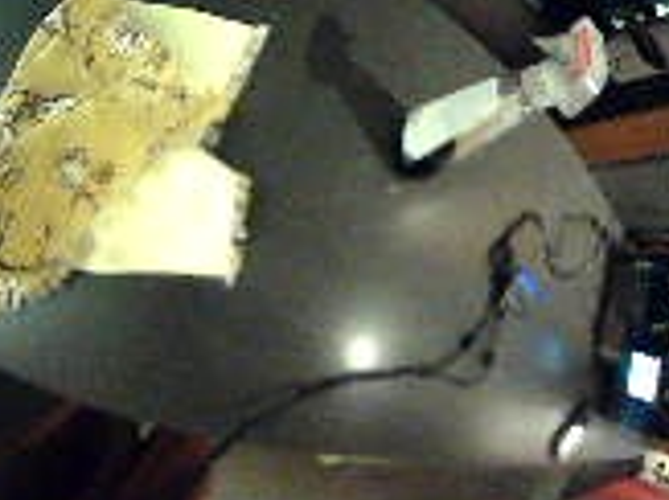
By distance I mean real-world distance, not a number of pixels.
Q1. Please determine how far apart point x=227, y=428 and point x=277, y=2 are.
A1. Around 469 mm, point to point.

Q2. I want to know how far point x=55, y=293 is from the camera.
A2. Around 236 mm.

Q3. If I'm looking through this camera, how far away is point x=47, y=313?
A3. The depth is 231 mm.

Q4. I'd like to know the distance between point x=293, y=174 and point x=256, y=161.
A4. That's roughly 38 mm.

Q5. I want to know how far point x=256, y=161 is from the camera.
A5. It's about 313 mm away.

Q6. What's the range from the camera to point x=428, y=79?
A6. Roughly 394 mm from the viewpoint.

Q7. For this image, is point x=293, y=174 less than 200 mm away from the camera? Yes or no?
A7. No

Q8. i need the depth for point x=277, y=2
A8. I'd say 327 mm.

